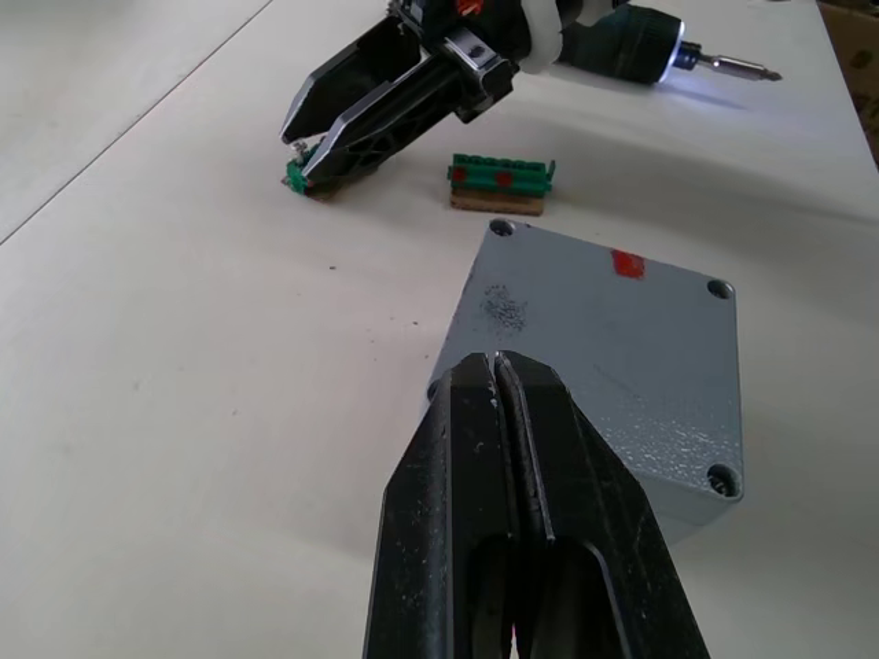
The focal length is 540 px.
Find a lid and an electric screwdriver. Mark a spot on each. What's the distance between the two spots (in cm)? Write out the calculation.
Lid: pixel (604, 343), depth ≈ 14.7 cm
Electric screwdriver: pixel (658, 54), depth ≈ 32.1 cm
Offset across the image ≈ 18.9 cm
Depth offset = 32.1 - 14.7 = 17.4 cm
Distance = √(offset across the image² + depth offset²) = √(18.9² + 17.4²) = 25.7 cm
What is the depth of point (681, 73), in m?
0.353
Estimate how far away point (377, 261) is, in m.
0.230
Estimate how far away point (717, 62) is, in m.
0.329
